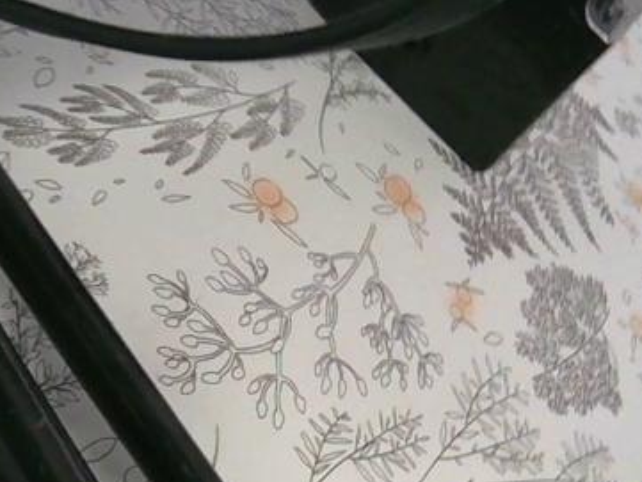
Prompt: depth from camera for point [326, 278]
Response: About 240 millimetres.

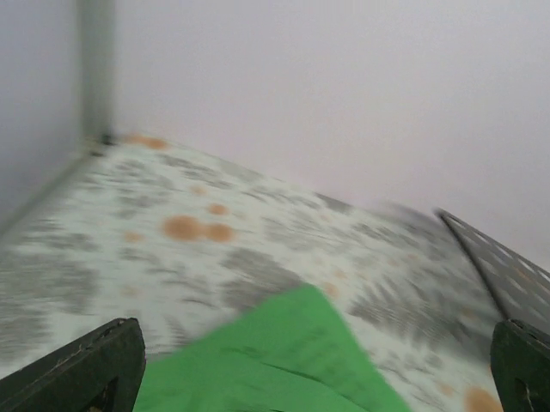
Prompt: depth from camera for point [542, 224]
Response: About 508 millimetres.

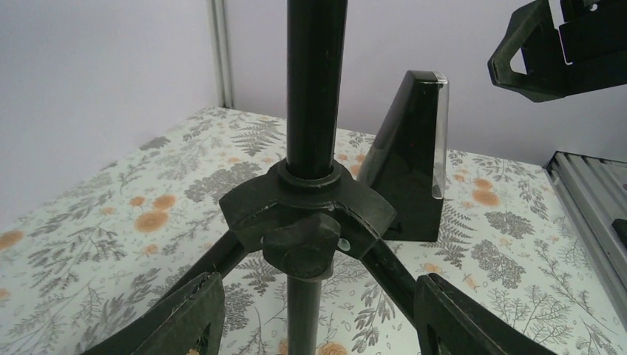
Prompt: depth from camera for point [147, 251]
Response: About 375 millimetres.

